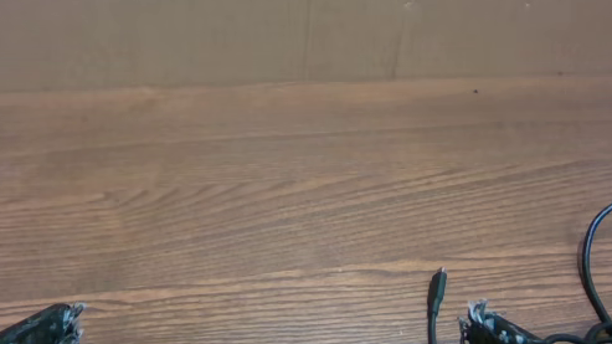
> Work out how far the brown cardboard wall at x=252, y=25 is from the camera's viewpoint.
570 mm
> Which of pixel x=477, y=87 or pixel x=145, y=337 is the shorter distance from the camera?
pixel x=145, y=337
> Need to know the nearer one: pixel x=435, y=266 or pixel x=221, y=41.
pixel x=435, y=266
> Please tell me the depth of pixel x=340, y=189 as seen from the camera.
406 mm
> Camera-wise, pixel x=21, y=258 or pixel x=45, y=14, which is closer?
pixel x=21, y=258
